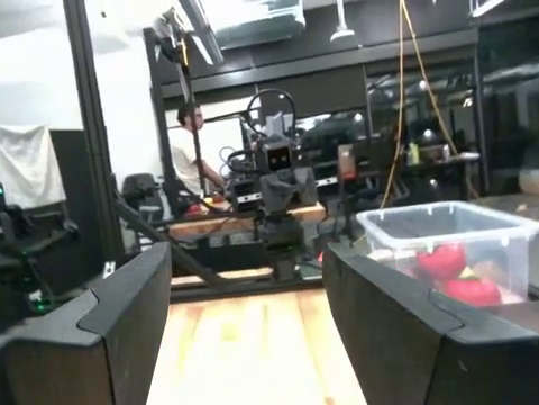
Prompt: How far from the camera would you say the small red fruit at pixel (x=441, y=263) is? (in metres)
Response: Its depth is about 0.469 meters.

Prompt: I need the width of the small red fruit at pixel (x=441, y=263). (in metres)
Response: Somewhere near 0.059 meters.

